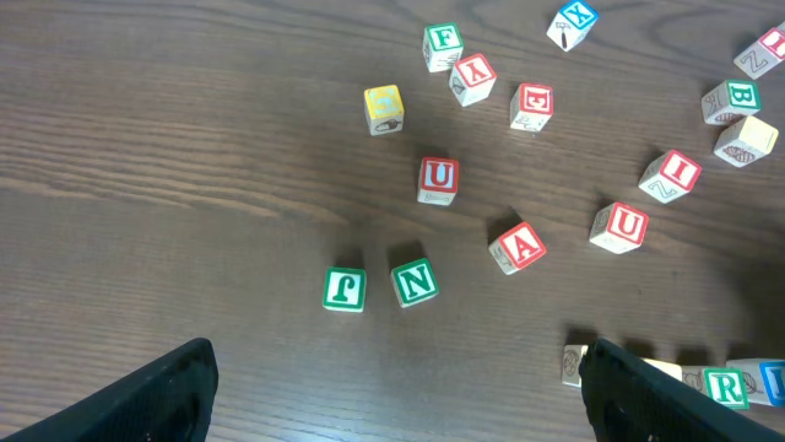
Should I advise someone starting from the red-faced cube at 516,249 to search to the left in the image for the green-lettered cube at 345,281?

yes

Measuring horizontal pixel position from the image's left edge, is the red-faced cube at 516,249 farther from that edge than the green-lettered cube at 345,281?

yes

